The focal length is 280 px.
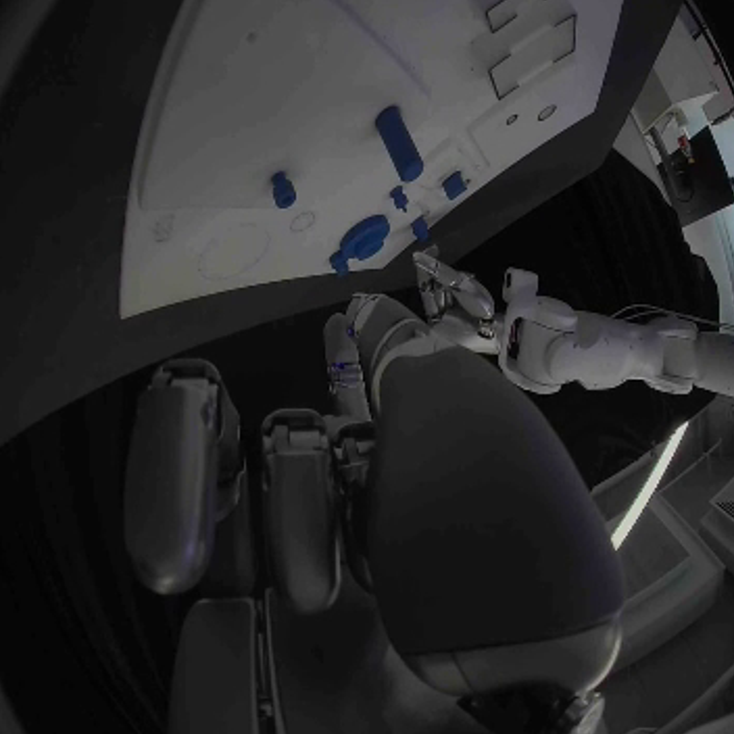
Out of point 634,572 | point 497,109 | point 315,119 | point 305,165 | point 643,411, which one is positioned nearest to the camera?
point 315,119

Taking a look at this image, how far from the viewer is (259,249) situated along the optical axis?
0.24 meters

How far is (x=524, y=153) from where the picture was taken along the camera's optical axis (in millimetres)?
295

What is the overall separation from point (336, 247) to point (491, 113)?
202 mm

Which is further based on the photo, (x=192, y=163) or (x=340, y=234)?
(x=340, y=234)

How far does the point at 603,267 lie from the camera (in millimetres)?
924

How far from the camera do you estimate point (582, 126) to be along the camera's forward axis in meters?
0.27

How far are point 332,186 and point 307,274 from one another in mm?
162

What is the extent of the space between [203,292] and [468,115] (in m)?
0.27

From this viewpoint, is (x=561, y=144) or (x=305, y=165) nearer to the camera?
(x=305, y=165)

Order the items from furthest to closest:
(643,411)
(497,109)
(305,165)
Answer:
(643,411) > (497,109) > (305,165)

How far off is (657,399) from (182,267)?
1.62 meters

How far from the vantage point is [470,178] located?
30.1 centimetres

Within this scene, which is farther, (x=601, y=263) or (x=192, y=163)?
(x=601, y=263)

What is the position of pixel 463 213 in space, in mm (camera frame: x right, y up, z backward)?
(162, 215, -440)

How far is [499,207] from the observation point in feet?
1.63

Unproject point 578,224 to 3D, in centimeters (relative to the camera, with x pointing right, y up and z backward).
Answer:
(89.7, 52.1, -93.7)

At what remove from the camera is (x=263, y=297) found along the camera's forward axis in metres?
0.34

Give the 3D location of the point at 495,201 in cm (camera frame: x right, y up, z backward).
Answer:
(22.8, 25.0, -44.9)

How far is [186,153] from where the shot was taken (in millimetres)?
102

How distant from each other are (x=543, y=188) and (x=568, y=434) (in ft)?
2.92

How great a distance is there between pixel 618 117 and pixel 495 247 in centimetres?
79.0

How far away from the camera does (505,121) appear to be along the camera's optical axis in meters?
0.21
